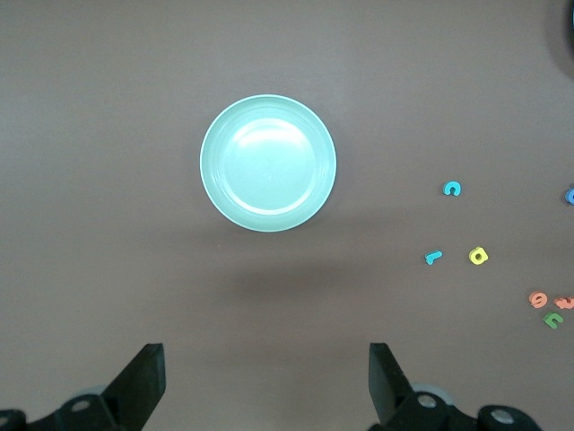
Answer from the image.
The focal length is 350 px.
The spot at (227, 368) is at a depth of 0.59 meters.
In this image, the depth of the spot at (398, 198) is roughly 0.54 meters.
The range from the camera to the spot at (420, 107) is 0.52 meters.
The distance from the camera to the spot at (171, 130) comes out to 0.52 meters.
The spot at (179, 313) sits 0.57 meters from the camera.
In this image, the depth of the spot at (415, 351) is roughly 0.59 meters.
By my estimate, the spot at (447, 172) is 0.53 meters from the camera.
